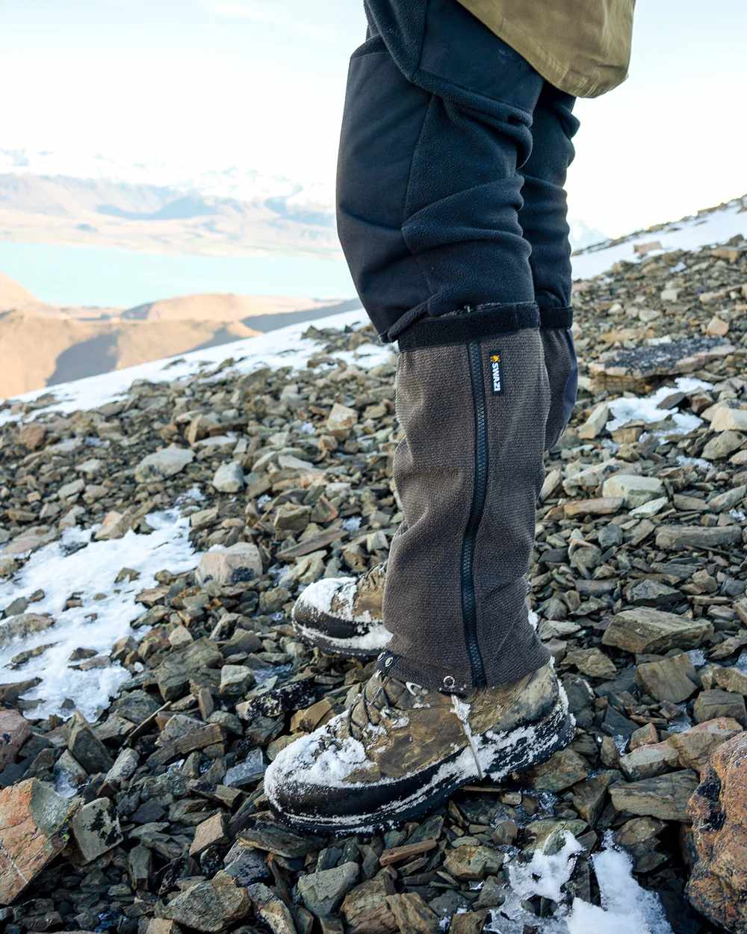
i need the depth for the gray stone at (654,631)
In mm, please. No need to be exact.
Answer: Approximately 1161 mm.
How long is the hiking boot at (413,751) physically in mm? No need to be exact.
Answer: Approximately 328 mm.
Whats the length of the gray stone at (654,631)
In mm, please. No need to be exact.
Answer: Approximately 133 mm.
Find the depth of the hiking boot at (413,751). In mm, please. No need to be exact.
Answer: Approximately 986 mm.
